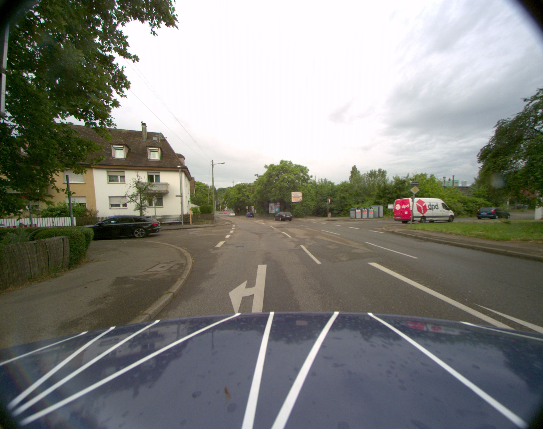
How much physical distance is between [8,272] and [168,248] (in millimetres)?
4964

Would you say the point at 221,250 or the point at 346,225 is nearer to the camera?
the point at 221,250

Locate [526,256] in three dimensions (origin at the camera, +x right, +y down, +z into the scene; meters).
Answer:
(8.37, 1.30, 6.28)

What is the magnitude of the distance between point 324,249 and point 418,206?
51.5 feet

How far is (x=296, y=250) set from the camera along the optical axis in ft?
26.8

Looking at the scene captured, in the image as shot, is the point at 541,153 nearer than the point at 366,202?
Yes

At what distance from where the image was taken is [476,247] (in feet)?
25.4

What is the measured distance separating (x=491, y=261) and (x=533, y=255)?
1.36 metres

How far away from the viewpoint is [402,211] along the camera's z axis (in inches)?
745

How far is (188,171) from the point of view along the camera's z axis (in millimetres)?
25122

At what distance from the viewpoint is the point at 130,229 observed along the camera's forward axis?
12113 mm

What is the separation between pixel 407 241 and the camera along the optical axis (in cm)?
1006

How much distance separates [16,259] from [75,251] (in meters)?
1.26

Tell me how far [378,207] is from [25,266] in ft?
110

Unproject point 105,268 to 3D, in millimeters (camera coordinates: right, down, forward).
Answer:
(-4943, 1535, 5645)

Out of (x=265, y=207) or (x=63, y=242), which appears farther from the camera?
(x=265, y=207)

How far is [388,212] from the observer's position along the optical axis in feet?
103

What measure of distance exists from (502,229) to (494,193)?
4.04m

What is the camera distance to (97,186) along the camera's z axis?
20.9m

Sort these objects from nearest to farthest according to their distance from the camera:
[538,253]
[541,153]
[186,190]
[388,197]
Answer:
1. [538,253]
2. [541,153]
3. [186,190]
4. [388,197]

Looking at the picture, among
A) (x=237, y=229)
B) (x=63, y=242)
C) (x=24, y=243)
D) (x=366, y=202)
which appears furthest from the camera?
(x=366, y=202)

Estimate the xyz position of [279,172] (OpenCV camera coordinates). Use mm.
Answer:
(1501, -9067, 39384)

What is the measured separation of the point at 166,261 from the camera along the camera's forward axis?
21.4ft
